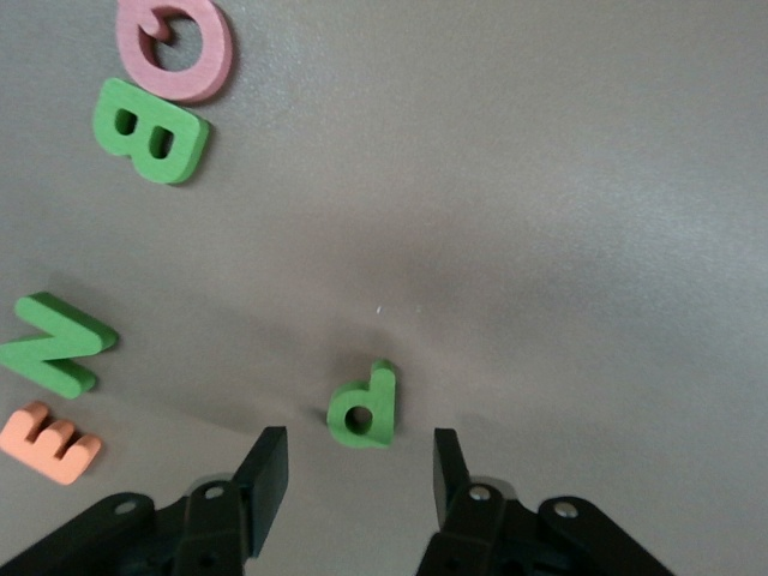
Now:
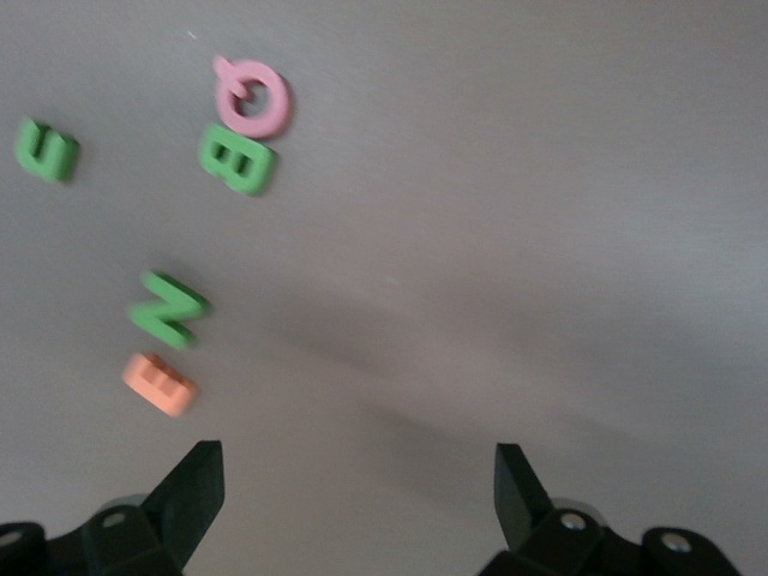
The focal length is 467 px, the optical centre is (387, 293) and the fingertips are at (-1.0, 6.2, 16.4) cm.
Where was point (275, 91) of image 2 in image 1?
[210, 32]
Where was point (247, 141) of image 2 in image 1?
[168, 106]
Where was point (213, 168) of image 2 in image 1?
[115, 146]
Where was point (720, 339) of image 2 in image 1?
out of view
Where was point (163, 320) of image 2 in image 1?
[50, 360]
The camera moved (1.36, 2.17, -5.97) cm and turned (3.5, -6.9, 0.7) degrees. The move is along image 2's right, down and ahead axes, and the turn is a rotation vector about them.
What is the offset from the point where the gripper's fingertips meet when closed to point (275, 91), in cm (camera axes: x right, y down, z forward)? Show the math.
In image 1: (210, 32)
Lens distortion: small, but there's too little parallax to triangulate reliably
Depth ≈ 20.7 cm
Right of the camera = (x - centre x) × depth / focal length = (275 - 387) × 20.7 / 467 = -5.0 cm
Down from the camera = (y - centre y) × depth / focal length = (91 - 293) × 20.7 / 467 = -9.0 cm
Offset = (right, down, depth) - fingertips = (-5.0, -9.0, 20.7) - (-1.0, 6.2, 16.4) = (-4.0, -15.2, 4.3) cm
Would the fingertips close on that exact spot? no
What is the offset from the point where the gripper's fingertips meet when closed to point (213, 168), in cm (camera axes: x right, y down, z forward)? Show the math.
In image 1: (115, 146)
Lens distortion: small
With the camera's turn undone = (115, 146) rotated by (-3.5, 6.9, -0.7) degrees = (188, 187)
Parallax in x = 188 - 213 = -25 px
Pixels from centre = 188 - 387 = -199 px
Depth = (focal length × move right - pixels from centre × move ahead) / parallax = (467 × 1.36 - (-199) × (-5.97)) / (-25) = (635.12 - 1188.03) / (-25) = -552.91 / (-25) = 22.1 cm
Right of the camera = (x - centre x) × depth / focal length = (213 - 387) × 22.1 / 467 = -8.2 cm
Down from the camera = (y - centre y) × depth / focal length = (168 - 293) × 22.1 / 467 = -5.9 cm
Offset = (right, down, depth) - fingertips = (-8.2, -5.9, 22.1) - (-1.0, 6.2, 16.4) = (-7.2, -12.1, 5.7) cm
Would the fingertips close on that exact spot? no
